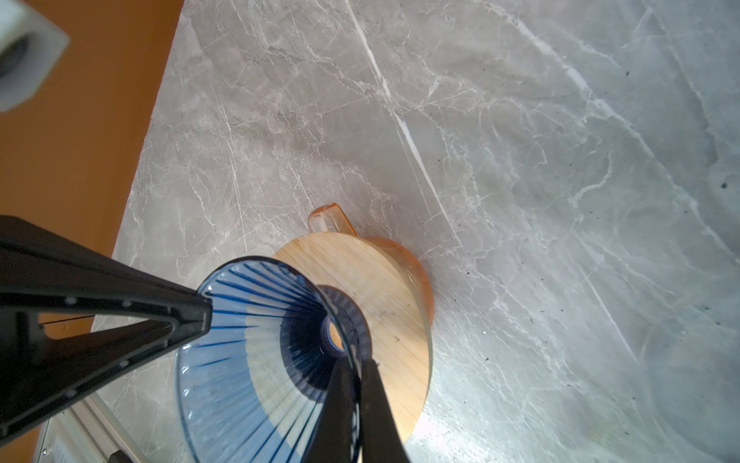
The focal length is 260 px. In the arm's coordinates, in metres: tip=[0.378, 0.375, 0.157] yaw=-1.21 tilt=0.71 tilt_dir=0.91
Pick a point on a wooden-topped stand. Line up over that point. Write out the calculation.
Wooden-topped stand: pixel (368, 267)
Going straight down, the gripper lands at: (358, 372)
Gap right in the image ≈ -0.012 m, after correcting for the viewing angle (in raw pixels, the point is right of the landing spot)
Gap up in the image ≈ 0.033 m
Image right, in the arm's axes = (cos(yaw), sin(yaw)) = (cos(-1.21), sin(-1.21)) = (0.353, -0.936)
Image up, in the arm's axes = (-sin(yaw), cos(yaw)) = (0.936, 0.353)
Move = gap right × image right + gap up × image up = -0.012 × (0.353, -0.936) + 0.033 × (0.936, 0.353) = (0.027, 0.023) m
Target = tip + move = (0.378, 0.375) + (0.027, 0.023) = (0.405, 0.398) m
Distance to move = √(0.027² + 0.023²) = 0.035 m
Lined up before the move (within 0.02 m)? 0.035 ≥ 0.02, so no
